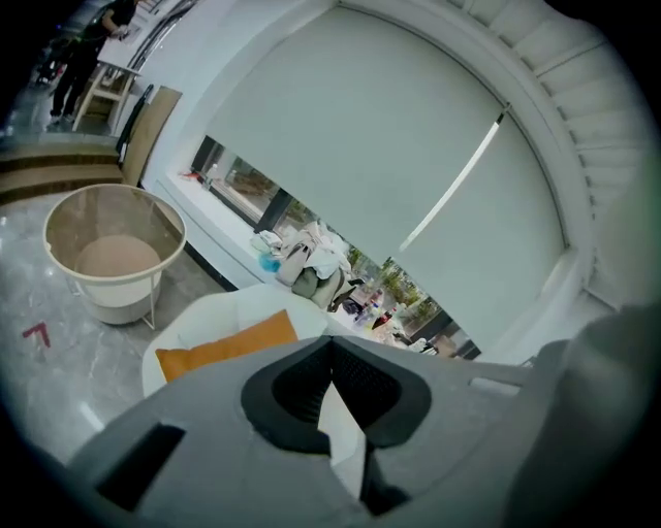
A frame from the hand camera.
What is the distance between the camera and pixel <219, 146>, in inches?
Roughly 39.8 inches.
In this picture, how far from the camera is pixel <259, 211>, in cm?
Roughly 120.6 centimeters.
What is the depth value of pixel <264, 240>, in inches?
37.0 inches.
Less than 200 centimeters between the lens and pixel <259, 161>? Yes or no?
Yes
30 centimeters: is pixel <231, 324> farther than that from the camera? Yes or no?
Yes
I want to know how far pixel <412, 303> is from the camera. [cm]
About 138.7 centimeters from the camera.
